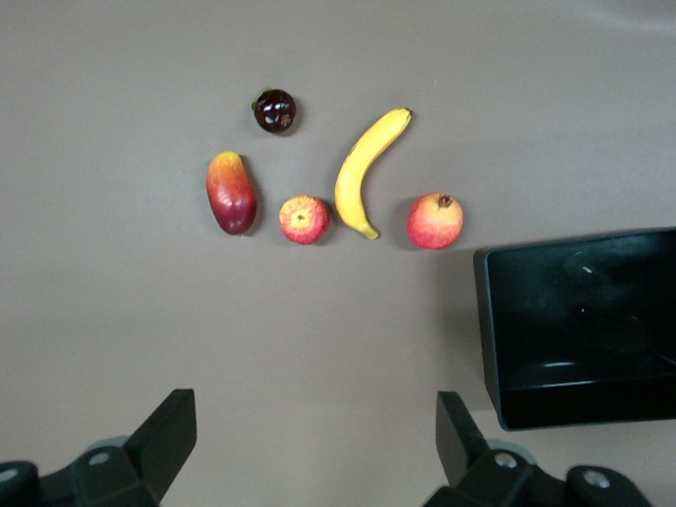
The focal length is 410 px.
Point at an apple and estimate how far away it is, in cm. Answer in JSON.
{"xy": [435, 217], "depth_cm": 54.0}
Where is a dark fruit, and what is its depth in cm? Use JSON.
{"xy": [273, 108], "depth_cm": 56.8}
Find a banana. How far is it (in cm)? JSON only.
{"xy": [381, 134], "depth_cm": 57.2}
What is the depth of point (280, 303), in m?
0.65
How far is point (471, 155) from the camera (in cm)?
59.9
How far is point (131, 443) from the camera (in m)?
0.12
